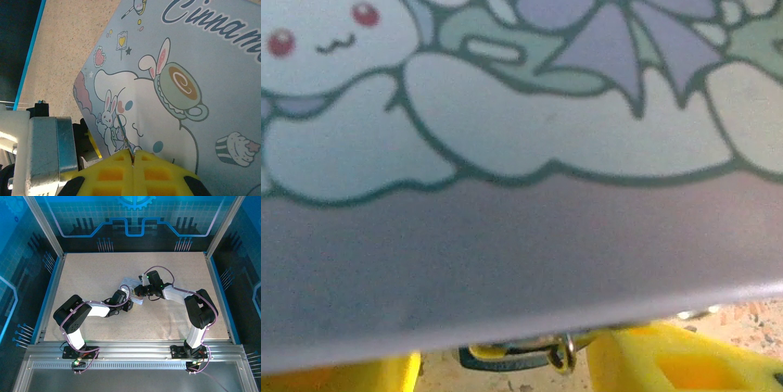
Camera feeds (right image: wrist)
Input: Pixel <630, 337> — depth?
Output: around 77 millimeters
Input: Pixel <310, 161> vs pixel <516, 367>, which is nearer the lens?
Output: pixel <310, 161>
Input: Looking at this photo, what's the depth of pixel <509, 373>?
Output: around 98 millimeters
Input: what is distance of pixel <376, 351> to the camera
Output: around 31 millimeters
